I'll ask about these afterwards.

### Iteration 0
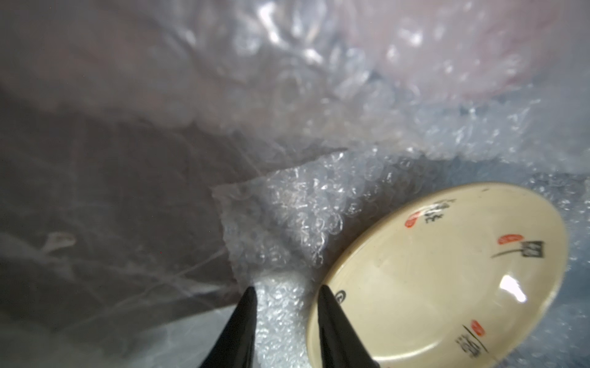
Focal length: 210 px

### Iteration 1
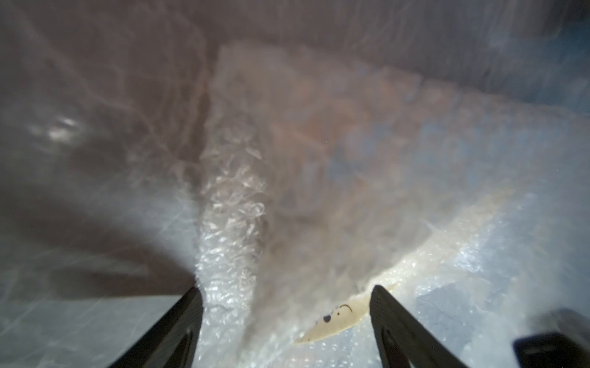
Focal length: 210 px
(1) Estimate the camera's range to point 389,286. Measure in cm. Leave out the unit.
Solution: 15.4
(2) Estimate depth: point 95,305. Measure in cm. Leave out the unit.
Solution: 7.7
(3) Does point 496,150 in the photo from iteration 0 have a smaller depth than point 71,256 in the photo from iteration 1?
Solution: No
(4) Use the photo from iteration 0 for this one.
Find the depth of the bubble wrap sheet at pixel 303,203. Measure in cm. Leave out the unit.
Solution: 8.7
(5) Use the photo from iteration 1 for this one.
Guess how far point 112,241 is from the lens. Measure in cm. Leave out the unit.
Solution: 6.5
